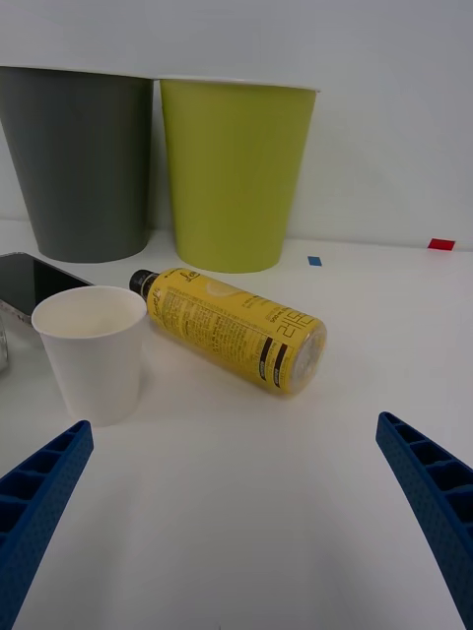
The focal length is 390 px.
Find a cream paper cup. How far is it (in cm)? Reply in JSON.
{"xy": [93, 349], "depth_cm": 23.1}
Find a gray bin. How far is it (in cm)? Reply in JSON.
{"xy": [79, 162], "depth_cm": 45.8}
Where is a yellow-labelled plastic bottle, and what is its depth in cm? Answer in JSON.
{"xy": [232, 329], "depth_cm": 31.4}
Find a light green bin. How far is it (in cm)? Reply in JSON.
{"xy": [235, 173], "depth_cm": 45.7}
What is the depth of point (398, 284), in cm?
53.8
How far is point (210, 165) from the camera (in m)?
0.456
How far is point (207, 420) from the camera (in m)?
0.289
